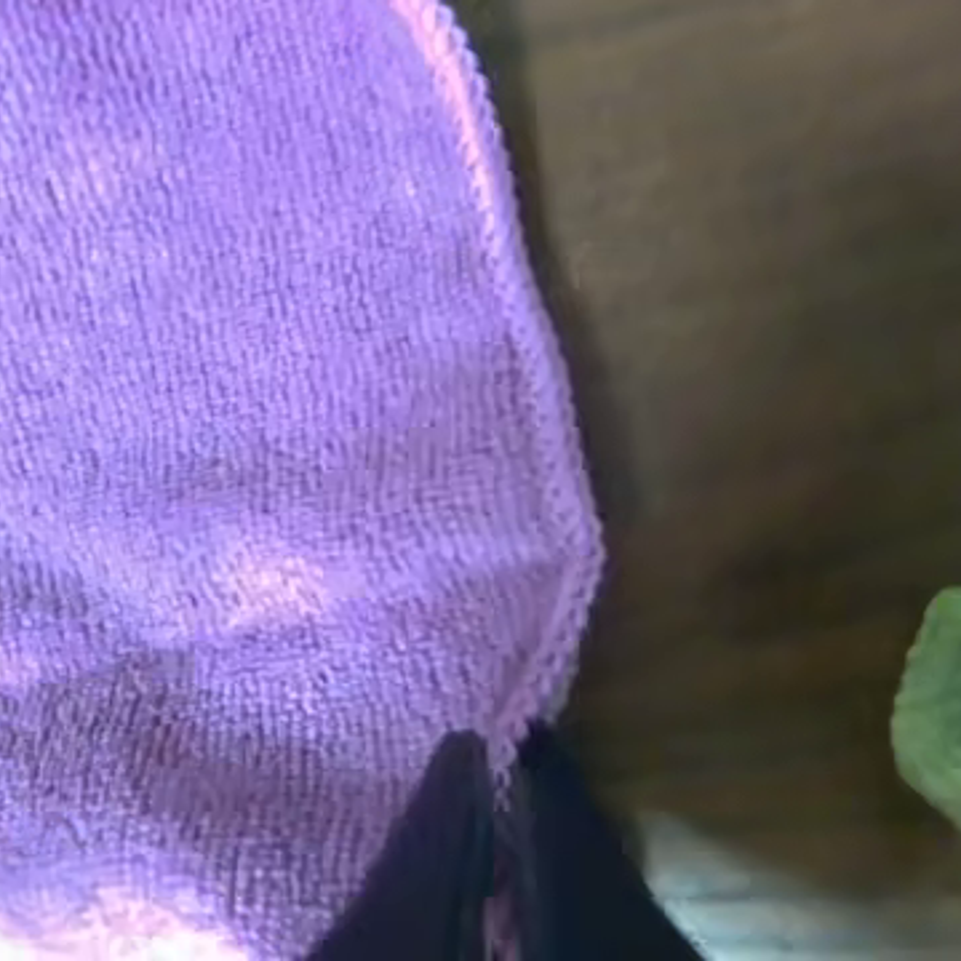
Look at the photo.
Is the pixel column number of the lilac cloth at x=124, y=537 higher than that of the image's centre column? No.
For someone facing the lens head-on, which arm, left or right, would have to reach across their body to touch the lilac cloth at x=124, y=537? Left.
